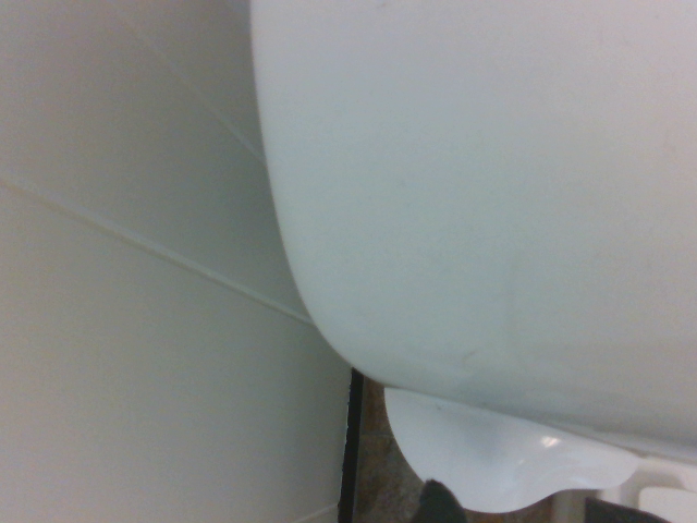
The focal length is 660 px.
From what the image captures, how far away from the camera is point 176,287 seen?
0.384m

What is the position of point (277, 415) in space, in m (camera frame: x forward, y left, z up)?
(0.534, 0.059, -0.130)

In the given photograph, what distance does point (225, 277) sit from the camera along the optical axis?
44.3 centimetres

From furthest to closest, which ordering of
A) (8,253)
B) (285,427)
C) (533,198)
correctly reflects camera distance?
(285,427) → (8,253) → (533,198)

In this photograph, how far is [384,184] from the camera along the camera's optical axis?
0.137 m

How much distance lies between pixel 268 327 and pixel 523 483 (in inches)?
14.02

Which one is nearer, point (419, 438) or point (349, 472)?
point (419, 438)

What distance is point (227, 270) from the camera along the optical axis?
444 mm

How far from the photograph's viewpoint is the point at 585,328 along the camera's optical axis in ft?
0.389

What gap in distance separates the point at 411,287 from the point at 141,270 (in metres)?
0.246

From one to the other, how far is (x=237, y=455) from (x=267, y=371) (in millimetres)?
73

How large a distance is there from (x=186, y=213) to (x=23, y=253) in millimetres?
130

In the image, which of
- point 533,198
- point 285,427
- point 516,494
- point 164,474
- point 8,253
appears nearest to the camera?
point 533,198

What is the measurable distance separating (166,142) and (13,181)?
116mm

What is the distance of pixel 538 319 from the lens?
12.2 cm

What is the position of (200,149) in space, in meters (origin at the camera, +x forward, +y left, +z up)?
(0.408, 0.092, 0.065)

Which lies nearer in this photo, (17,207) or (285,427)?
(17,207)

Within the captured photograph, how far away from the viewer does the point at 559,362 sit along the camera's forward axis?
0.406 feet

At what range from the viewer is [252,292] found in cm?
48.3

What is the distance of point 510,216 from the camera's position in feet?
0.402

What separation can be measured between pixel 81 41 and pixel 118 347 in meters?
0.145

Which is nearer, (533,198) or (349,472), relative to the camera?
(533,198)

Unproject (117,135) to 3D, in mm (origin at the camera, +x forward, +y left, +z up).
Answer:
(328, 115, 59)
